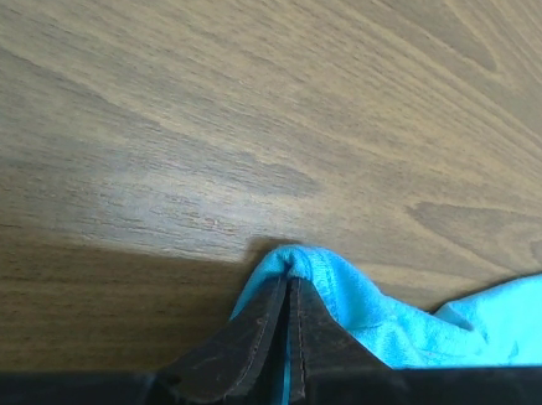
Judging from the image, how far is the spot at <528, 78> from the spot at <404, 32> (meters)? 0.101 meters
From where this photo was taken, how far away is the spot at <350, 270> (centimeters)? 15.5 centimeters
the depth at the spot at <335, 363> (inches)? 3.1 inches
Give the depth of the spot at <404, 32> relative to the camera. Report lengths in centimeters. 17.3 centimeters
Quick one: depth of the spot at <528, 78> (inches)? 9.2 inches
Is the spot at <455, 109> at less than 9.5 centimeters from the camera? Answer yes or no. no
